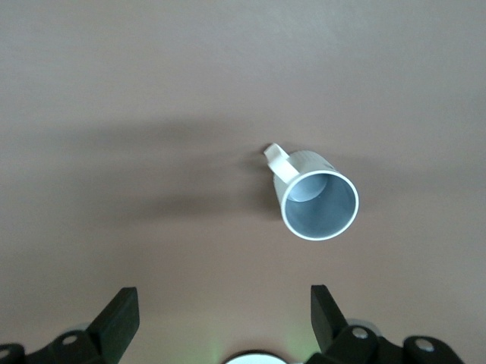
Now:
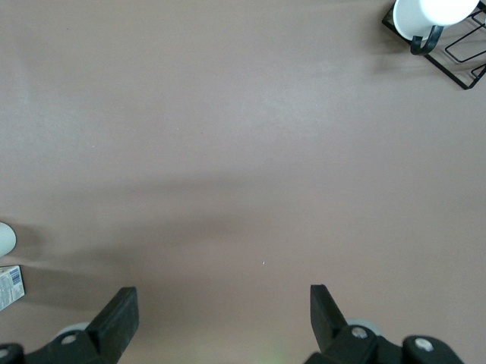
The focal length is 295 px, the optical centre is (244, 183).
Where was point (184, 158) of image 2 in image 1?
[180, 19]
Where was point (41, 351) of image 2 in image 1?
on the gripper
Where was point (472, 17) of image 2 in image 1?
out of view
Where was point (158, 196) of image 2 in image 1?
[137, 96]
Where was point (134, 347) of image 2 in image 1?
hidden
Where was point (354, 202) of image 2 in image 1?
[474, 107]
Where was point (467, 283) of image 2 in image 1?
out of view
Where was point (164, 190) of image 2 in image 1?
[147, 84]
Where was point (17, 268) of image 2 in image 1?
out of view
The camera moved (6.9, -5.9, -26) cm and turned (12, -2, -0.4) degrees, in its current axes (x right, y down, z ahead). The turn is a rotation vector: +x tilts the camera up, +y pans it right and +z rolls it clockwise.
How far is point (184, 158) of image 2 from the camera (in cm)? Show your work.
Same point in image 1: (180, 19)
Lens distortion: small
With the camera's turn undone = (180, 19) rotated by (-12, 2, 0.4) degrees = (197, 93)
Parallax in y = 93 - 158 = -65 px
Pixels from centre = 93 - 183 = -90 px
Depth = (focal length × move down - pixels from centre × move ahead) / parallax = (295 × (-5.9) - (-90) × (-26)) / (-65) = (-1740.5 - 2340) / (-65) = -4080.5 / (-65) = 62.8 cm
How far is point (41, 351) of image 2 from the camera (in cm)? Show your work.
Same point in image 1: it moves with the camera, so can't triangulate
Estimated depth ≈ 10.5 cm
